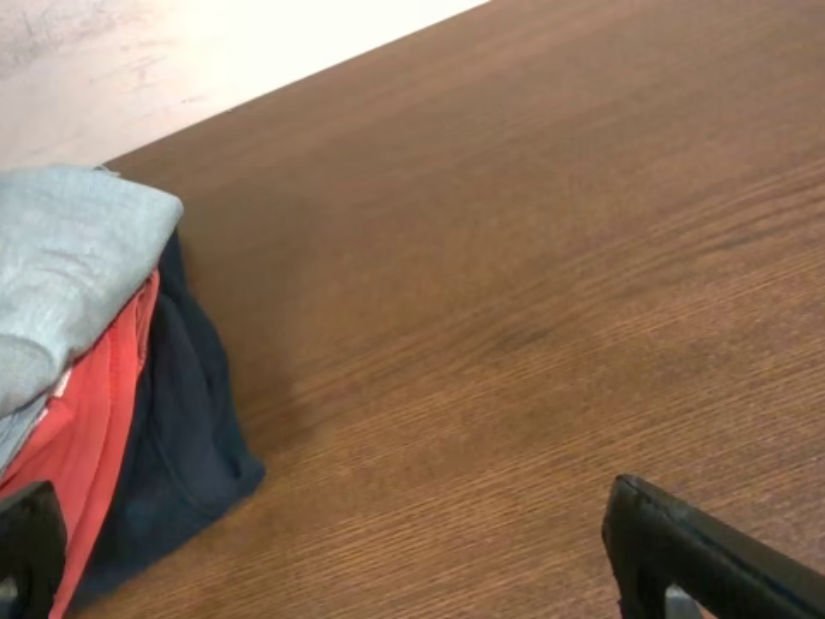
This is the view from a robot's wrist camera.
Question: How far ahead of the fingertips, along the gripper's axis, is the dark garment at (193,470)? Use cm.
Answer: roughly 10.7 centimetres

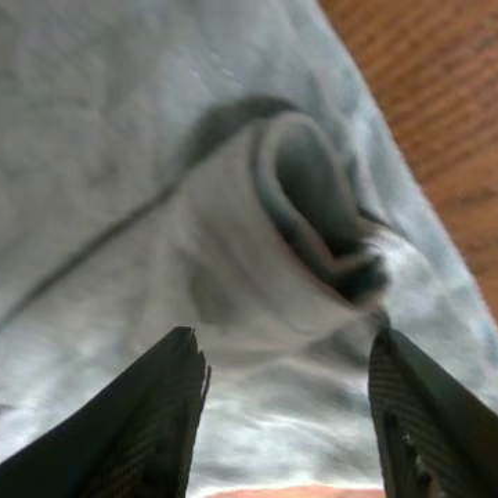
Question: How far ahead of the fingertips, along the gripper's axis, is the cloth at (127,172)? Use cm.
Answer: roughly 2.7 centimetres

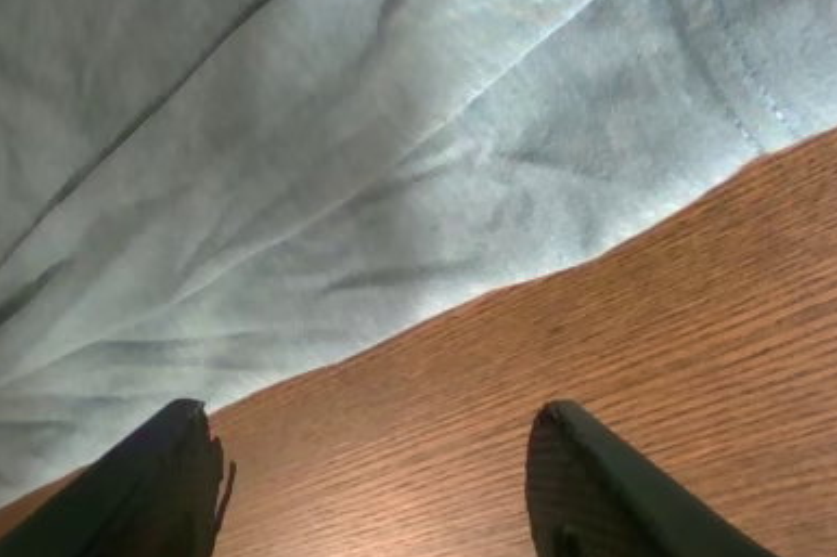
Question: How far ahead of the fingertips, along the gripper's axis, is the cloth at (129,137)? Use cm.
Answer: roughly 13.2 centimetres

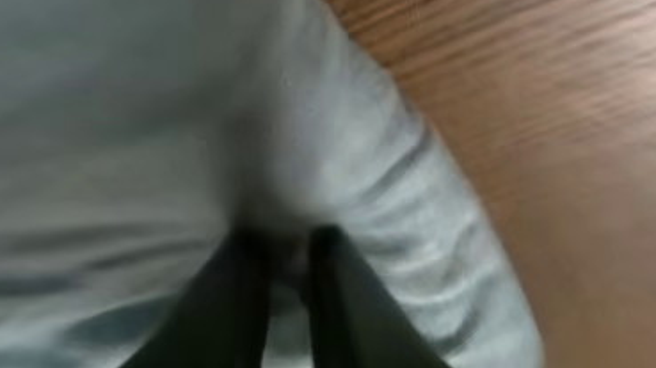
Question: How far ahead of the fingertips, along the gripper's axis, is the garment at (48,77)? Use cm.
Answer: roughly 1.0 centimetres

